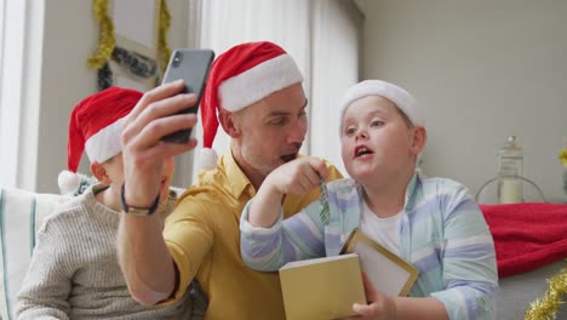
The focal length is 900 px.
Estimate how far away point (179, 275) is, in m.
1.674
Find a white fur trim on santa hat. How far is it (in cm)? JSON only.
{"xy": [388, 93], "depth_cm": 185.4}
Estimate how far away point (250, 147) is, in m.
1.927
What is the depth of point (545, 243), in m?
2.602
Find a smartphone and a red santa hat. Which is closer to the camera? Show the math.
Smartphone: pixel (192, 78), depth ≈ 144.3 cm
Red santa hat: pixel (242, 85), depth ≈ 194.9 cm
Comparison: 144.3 < 194.9
Answer: smartphone
